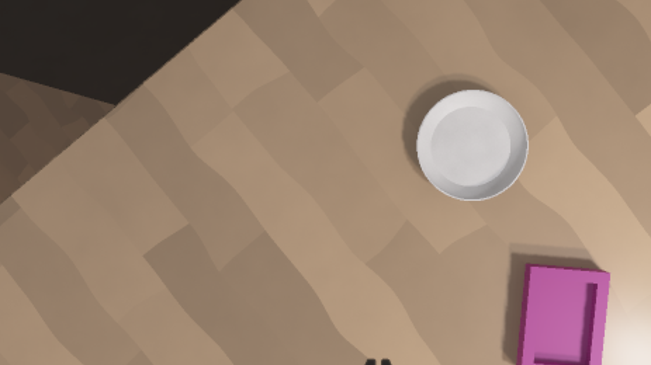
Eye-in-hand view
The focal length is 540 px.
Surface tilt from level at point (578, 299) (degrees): 0
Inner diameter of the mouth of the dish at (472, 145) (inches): 3.1
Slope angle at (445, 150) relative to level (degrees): 0
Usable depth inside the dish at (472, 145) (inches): 0.4
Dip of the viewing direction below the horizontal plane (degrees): 83
